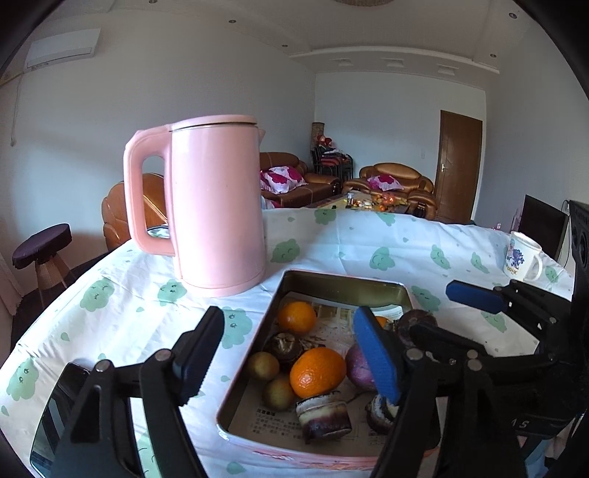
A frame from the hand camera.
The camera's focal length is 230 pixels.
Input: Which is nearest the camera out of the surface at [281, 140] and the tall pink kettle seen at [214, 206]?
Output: The tall pink kettle seen at [214, 206]
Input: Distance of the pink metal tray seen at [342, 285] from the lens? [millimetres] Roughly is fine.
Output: About 259 millimeters
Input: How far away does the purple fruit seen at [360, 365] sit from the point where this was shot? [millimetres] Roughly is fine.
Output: About 155 millimeters
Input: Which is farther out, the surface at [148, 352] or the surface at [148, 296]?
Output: The surface at [148, 296]
